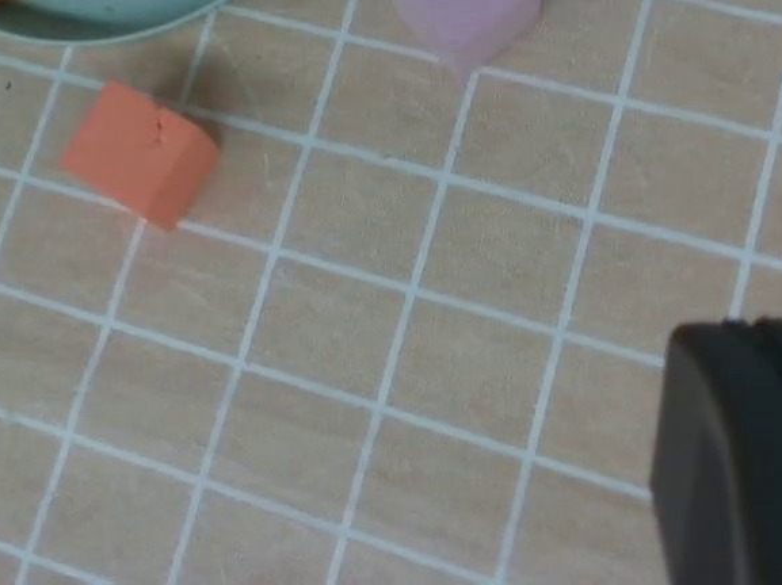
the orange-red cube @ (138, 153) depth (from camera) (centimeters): 39.8
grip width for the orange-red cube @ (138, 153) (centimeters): 4.5
